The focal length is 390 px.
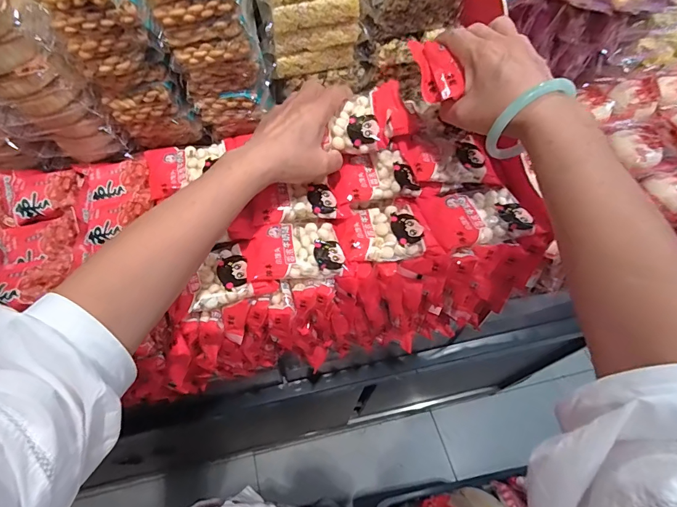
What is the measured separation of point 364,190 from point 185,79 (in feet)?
0.732

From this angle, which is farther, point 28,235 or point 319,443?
point 319,443

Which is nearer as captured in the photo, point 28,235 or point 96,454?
point 96,454

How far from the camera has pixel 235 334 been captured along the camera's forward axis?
40.2 cm

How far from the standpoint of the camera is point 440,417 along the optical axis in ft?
4.352

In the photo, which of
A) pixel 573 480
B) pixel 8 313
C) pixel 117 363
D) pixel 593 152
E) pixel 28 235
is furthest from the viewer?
pixel 28 235

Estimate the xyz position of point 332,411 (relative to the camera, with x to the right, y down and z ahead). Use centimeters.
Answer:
(-2.3, 51.3, 128.1)

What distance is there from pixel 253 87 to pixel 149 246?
0.237m

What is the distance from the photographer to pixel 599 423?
0.769 feet

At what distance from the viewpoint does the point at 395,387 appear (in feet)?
4.361

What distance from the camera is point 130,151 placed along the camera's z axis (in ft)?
1.495

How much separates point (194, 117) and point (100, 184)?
5.60 inches

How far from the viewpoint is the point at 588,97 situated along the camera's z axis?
56.0 centimetres

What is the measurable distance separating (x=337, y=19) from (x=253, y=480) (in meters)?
1.288

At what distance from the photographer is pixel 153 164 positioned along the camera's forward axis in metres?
0.461

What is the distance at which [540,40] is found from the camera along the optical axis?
1.651 feet

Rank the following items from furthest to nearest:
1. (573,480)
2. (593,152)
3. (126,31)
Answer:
(126,31) → (593,152) → (573,480)

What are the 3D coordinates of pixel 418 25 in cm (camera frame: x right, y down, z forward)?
(8.8, -25.6, 45.6)

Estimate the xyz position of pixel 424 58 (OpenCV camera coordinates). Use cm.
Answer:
(8.4, -19.5, 40.7)

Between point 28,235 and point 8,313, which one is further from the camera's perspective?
point 28,235

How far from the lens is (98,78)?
0.373 m

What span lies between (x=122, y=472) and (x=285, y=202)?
107.3 cm

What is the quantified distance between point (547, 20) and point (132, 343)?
555 mm
